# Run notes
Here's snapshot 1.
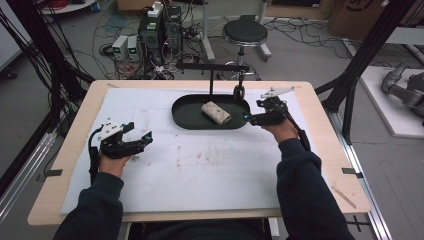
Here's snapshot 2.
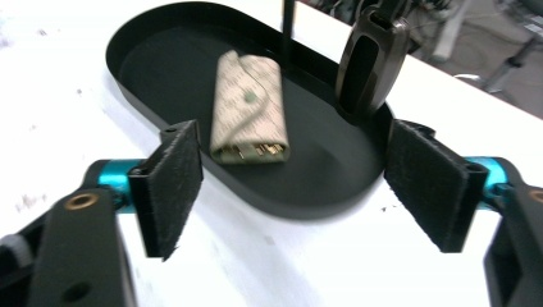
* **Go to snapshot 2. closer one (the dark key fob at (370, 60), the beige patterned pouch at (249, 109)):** The dark key fob.
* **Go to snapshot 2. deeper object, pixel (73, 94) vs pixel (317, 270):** Pixel (73, 94).
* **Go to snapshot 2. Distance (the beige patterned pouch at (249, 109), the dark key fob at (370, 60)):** 10 cm.
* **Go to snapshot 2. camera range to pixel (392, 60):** 16 cm.
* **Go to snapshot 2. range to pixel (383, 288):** 19 cm.
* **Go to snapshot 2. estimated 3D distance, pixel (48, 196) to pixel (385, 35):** 26 cm.
